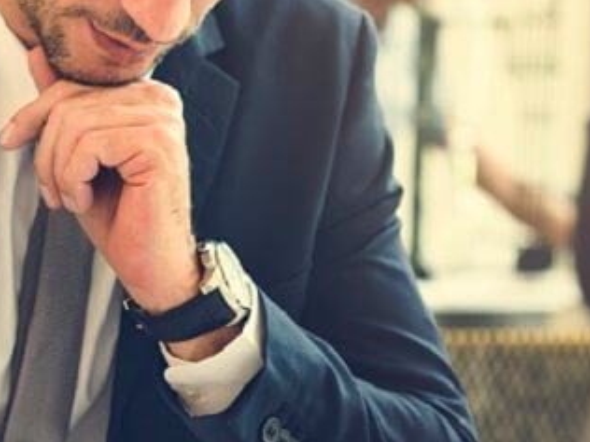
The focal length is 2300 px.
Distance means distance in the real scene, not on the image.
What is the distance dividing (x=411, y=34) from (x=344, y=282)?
3.01m

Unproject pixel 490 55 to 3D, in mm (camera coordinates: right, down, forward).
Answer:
(443, -377, 5253)

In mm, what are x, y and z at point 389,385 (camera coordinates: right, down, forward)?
(81, 140, 1961)

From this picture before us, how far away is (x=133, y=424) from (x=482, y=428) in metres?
2.96

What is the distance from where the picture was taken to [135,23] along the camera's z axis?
5.54 ft

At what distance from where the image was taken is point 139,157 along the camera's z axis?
1.69 m

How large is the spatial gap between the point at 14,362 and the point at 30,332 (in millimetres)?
28

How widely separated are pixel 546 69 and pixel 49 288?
12.0 feet

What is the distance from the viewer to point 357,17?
2.06 m

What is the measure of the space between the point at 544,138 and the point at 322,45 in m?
3.42

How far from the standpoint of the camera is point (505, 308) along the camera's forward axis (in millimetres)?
4940

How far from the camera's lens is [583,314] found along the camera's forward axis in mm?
5122

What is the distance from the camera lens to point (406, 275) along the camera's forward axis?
2.03 meters

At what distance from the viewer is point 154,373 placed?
186 centimetres

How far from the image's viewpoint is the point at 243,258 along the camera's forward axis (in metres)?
1.92

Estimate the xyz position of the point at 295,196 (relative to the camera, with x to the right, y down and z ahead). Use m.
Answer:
(0.00, -0.02, 1.95)

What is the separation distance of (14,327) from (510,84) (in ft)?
11.7

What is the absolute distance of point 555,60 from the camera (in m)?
5.40
